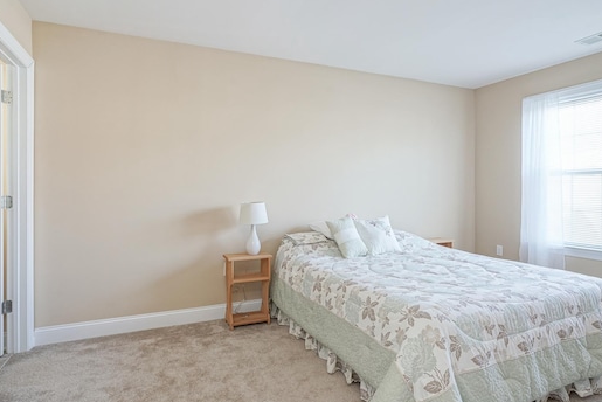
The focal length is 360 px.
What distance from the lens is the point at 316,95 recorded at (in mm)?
3860

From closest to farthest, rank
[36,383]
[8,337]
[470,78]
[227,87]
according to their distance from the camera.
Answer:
[36,383], [8,337], [227,87], [470,78]

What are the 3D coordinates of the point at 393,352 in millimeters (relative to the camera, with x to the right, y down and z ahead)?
(484, 789, 1882)

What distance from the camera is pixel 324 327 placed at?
2555 mm

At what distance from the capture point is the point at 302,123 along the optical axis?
150 inches

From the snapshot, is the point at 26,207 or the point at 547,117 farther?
the point at 547,117

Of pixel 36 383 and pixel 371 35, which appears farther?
pixel 371 35

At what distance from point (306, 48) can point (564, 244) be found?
3362 millimetres

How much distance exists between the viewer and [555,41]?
316 cm

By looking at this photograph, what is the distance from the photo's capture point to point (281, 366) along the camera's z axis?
2.53 m

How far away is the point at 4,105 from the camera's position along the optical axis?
2776 millimetres

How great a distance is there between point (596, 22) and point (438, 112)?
6.18 ft

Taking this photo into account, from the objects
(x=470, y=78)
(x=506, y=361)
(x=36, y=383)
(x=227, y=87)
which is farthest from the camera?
(x=470, y=78)

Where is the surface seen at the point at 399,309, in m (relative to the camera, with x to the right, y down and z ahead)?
(0.53, 0.58, 1.94)

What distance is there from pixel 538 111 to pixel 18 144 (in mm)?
4945

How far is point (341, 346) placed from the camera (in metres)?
2.31

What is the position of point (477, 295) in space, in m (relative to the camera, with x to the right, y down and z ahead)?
(1.01, 0.54, 2.05)

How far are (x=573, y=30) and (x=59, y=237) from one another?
15.2ft

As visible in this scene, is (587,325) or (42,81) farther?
(42,81)

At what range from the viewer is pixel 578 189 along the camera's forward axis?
3.67 meters

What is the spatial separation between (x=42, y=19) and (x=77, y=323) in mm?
2461

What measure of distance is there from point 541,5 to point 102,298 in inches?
164

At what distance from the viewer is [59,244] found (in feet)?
9.82
